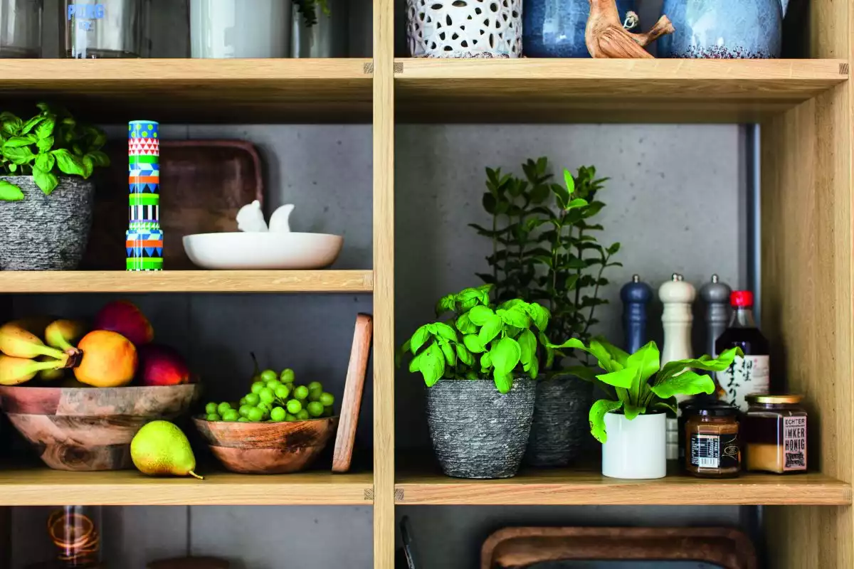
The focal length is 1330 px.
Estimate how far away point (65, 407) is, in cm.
171.0
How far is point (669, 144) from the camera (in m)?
1.980
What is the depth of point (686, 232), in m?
1.979
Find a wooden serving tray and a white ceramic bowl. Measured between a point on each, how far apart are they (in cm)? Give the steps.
Wooden serving tray: pixel (183, 198), depth ≈ 195.3 cm
White ceramic bowl: pixel (262, 251), depth ≈ 169.5 cm
Offset across the image ≈ 17.1 cm
Depth offset = 195.3 - 169.5 = 25.8 cm
Distance = sqrt(offset across the image^2 + depth offset^2) = sqrt(17.1^2 + 25.8^2) = 31.0 cm
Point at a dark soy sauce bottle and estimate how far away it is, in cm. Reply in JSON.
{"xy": [752, 349], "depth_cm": 182.2}
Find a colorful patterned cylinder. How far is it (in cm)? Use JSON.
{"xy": [144, 197], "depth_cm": 170.7}
